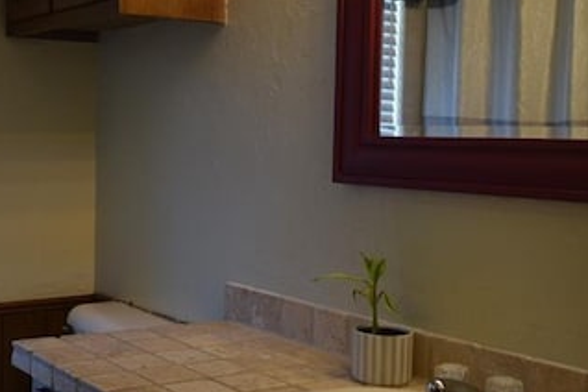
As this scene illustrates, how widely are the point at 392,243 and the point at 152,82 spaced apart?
0.98 meters

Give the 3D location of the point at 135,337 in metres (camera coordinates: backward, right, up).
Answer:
(-1.86, -0.33, -0.29)

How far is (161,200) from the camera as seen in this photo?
2411 mm

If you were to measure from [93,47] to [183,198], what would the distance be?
69 cm

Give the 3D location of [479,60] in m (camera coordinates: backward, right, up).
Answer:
(-1.57, 0.31, 0.23)

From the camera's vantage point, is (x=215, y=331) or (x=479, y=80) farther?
(x=215, y=331)

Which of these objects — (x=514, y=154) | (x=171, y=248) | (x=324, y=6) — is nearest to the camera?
(x=514, y=154)

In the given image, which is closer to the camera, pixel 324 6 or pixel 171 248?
pixel 324 6

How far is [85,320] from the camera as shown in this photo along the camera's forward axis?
2.40 metres

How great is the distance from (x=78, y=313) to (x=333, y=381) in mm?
1066

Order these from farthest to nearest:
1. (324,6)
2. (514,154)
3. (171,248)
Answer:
1. (171,248)
2. (324,6)
3. (514,154)

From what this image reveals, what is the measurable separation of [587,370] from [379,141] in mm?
543

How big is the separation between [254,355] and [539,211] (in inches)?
24.3

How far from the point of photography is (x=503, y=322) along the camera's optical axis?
1552mm

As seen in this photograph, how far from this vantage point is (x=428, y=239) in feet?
5.47

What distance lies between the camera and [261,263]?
206 centimetres

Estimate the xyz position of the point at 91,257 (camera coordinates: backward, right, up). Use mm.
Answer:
(-2753, -628, -194)

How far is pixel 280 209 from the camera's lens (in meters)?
2.01

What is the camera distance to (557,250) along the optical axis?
146 cm

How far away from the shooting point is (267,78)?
2.02m

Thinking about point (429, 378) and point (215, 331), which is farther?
point (215, 331)

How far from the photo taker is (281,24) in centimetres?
196

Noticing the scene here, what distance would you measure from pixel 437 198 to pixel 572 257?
0.91ft
